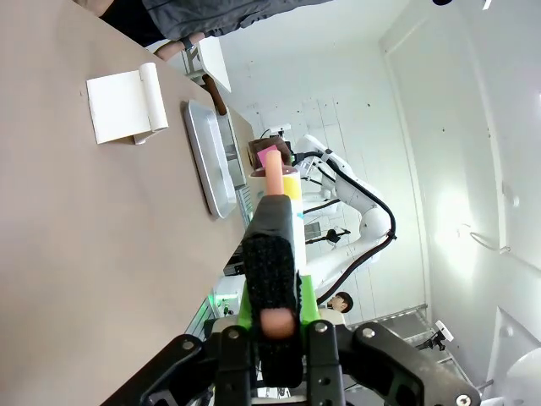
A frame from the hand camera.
> Of pixel (393, 348) and pixel (410, 238), which sits deeper in the scene?
pixel (410, 238)
> Compute the depth of pixel (457, 198) in camera coordinates.
2.71 m
> Please tell me whether pixel (358, 157) or pixel (205, 56) is farther from the camera.
pixel (358, 157)
